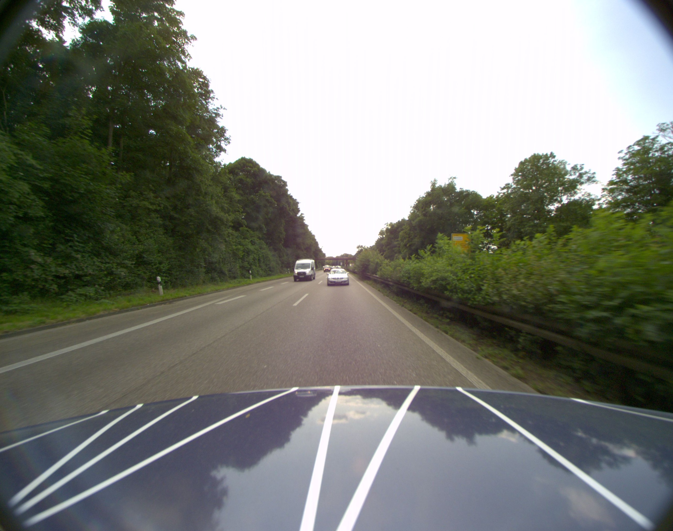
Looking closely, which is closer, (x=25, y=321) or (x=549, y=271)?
(x=549, y=271)

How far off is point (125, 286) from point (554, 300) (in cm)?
1704

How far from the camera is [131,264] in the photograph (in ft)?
40.0

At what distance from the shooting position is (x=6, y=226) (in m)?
7.40

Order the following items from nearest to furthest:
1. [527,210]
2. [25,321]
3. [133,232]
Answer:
1. [25,321]
2. [133,232]
3. [527,210]

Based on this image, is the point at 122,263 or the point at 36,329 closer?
the point at 36,329

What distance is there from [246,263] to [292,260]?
2647 cm

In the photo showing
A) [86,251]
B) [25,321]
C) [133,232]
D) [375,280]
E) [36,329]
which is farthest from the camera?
[375,280]

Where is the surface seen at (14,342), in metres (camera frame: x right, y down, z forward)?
(-8.35, 1.91, 6.11)

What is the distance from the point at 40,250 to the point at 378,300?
13.8 meters

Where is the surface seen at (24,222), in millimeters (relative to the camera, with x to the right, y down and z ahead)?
(-11650, -1714, 8779)

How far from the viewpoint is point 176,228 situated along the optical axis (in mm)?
16728

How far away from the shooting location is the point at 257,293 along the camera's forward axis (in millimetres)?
15604

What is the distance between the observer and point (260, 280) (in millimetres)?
25881

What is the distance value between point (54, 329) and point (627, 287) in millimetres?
12367

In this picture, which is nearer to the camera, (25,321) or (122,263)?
(25,321)

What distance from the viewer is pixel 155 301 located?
36.8 ft

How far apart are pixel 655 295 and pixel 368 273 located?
70.1 feet

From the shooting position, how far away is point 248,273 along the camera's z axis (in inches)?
1152

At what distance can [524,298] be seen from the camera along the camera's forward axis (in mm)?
3343

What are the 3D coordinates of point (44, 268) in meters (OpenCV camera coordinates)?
(-11.09, 0.00, 8.92)

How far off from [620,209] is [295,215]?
58430 mm

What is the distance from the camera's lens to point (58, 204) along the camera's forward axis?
1011 cm
